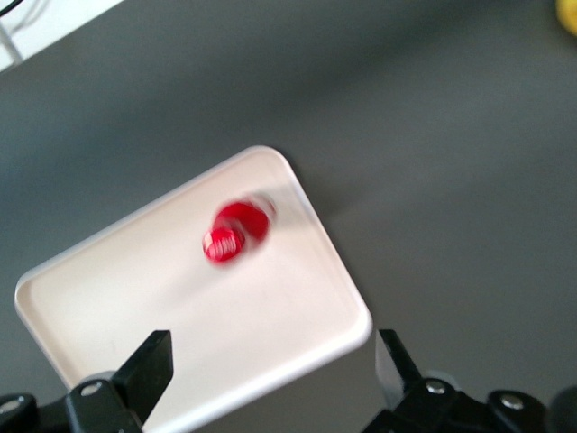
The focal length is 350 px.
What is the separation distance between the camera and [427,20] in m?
0.38

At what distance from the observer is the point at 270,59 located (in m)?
0.38

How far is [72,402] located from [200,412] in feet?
1.27

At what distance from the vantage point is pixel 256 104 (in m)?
0.39

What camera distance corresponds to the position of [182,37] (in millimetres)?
380

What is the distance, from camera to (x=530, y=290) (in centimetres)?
40.9

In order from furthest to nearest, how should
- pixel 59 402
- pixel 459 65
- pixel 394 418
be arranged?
pixel 459 65, pixel 59 402, pixel 394 418

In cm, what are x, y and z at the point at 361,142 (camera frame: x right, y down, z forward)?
(7.8, -8.3, 39.0)

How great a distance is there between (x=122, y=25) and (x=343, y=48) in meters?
0.24

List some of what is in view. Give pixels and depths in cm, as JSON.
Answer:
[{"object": "cream-pink tray", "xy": [136, 307], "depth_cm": 40.9}]

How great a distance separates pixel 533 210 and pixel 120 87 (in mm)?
491

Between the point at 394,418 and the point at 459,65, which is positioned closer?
the point at 394,418

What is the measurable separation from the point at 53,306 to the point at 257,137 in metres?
0.31

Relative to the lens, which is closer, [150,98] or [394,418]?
[394,418]

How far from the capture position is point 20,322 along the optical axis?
0.41m

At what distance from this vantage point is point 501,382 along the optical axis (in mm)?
421

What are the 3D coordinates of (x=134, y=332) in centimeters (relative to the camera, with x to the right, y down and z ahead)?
(-18.8, 13.8, 41.2)

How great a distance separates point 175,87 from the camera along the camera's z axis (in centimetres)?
38.5
